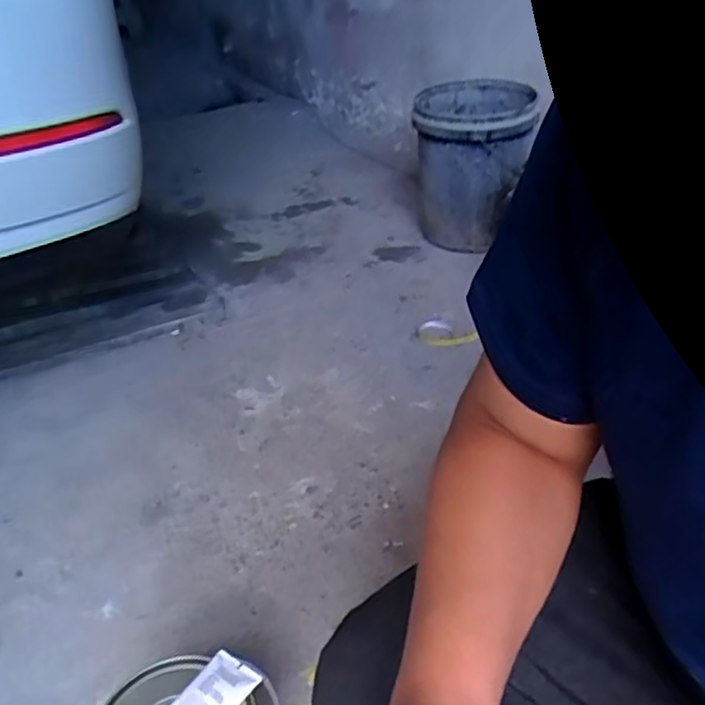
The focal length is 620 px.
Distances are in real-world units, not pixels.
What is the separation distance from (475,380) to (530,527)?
0.103 meters

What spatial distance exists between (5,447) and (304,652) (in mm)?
702

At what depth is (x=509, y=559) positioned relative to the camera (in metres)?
0.351

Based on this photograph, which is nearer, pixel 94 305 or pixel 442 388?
pixel 442 388

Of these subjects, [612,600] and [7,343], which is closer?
[612,600]

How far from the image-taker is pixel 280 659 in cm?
78.6

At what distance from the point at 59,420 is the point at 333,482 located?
57.5 centimetres

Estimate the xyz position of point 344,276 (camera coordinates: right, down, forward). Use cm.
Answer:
(-2.2, -20.8, 169.9)

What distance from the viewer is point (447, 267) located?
1687 mm

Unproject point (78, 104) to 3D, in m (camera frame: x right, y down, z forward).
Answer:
(-0.596, -0.541, 1.344)

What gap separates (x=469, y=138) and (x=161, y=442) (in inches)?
40.28

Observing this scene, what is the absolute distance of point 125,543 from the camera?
0.946 meters

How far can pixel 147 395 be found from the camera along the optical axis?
124.4cm

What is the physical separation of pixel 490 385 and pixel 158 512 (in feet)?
2.468

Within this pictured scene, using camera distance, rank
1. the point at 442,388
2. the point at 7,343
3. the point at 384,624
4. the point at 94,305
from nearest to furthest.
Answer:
the point at 384,624 < the point at 442,388 < the point at 7,343 < the point at 94,305

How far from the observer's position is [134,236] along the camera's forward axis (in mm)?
2036

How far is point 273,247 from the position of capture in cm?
193.2

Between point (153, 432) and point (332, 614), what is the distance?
0.504 meters

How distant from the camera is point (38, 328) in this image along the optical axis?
1530mm

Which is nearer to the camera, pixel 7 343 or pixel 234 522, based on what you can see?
pixel 234 522

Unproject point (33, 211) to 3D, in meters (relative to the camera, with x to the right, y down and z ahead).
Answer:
(-0.440, -0.194, 0.851)

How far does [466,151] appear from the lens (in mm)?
1586

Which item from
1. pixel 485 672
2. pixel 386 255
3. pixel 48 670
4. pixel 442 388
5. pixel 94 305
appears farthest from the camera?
pixel 386 255
